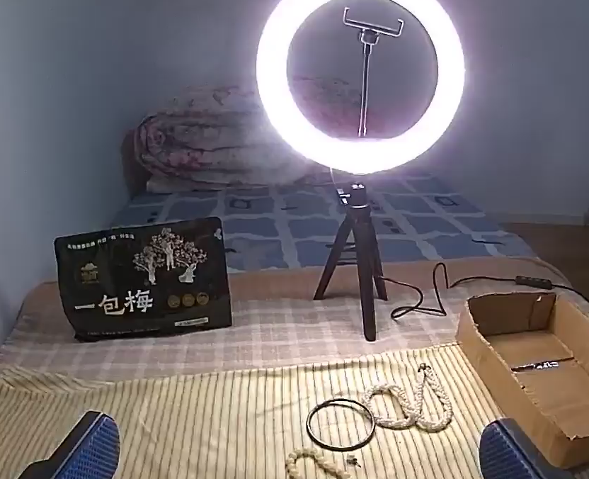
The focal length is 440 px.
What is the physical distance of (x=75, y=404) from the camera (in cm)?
42.7

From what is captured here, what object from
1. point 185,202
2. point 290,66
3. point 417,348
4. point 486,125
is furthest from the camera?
point 486,125

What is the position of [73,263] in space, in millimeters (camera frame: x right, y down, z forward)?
(-297, 26, 533)

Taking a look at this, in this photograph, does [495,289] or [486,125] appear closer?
[495,289]

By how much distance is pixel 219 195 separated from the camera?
1242mm

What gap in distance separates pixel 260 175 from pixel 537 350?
96.6 centimetres

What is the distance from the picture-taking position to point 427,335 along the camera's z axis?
0.565 metres

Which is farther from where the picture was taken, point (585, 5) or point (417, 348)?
point (585, 5)

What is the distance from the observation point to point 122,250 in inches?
21.65

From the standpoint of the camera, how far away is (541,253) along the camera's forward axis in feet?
5.458

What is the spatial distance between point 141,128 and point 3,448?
1003 millimetres

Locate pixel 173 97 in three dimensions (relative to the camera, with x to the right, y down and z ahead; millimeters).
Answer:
(-357, -432, 1228)

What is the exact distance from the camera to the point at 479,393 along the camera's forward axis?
447mm

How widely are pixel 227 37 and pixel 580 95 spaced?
167.7 cm

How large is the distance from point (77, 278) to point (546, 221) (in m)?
2.192

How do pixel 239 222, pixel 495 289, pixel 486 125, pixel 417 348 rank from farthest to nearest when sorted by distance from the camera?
pixel 486 125 → pixel 239 222 → pixel 495 289 → pixel 417 348

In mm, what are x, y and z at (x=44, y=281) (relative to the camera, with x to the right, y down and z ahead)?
(-459, 66, 708)

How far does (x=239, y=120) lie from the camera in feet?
4.042

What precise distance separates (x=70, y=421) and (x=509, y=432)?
456 millimetres

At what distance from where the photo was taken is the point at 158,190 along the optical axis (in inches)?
50.08

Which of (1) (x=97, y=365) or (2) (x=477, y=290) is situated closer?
(1) (x=97, y=365)

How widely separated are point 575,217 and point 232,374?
2.214 m

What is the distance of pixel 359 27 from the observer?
0.469 metres
